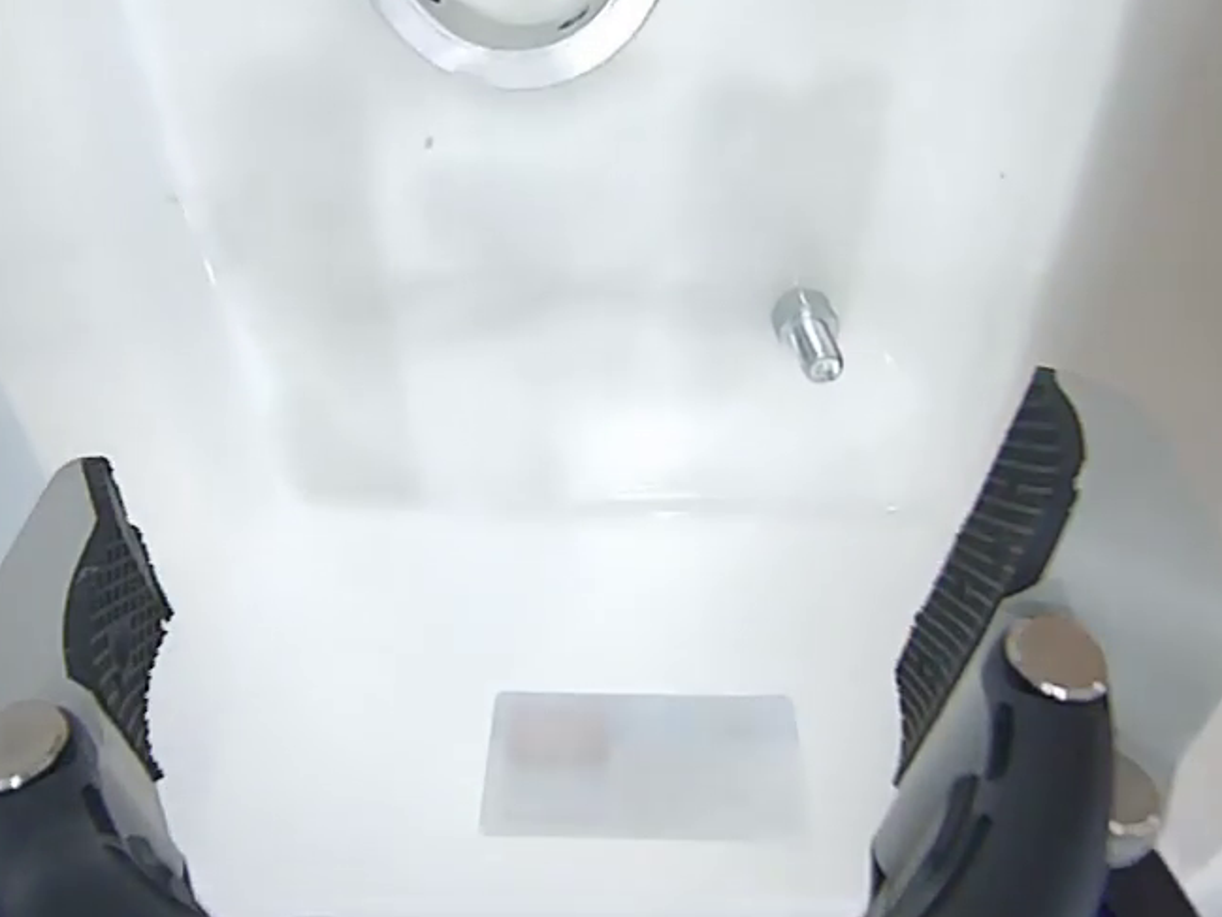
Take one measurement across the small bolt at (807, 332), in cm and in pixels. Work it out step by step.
Physical span ≈ 2.1 cm
Opposite edges: (793, 288), (825, 383)
Span in the image = √((825 - 793)² + (383 - 288)²) = 100 px
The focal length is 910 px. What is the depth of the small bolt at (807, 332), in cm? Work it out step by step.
Distance = focal length · physical span / span in the image = 910 · 2.1 / 100 = 19.1 cm
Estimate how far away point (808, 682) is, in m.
0.189
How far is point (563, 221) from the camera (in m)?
0.177
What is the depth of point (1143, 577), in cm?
8.8
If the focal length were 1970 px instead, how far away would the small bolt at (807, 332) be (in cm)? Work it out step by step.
Distance = focal length · physical span / span in the image = 1970 · 2.1 / 100 = 41.4 cm
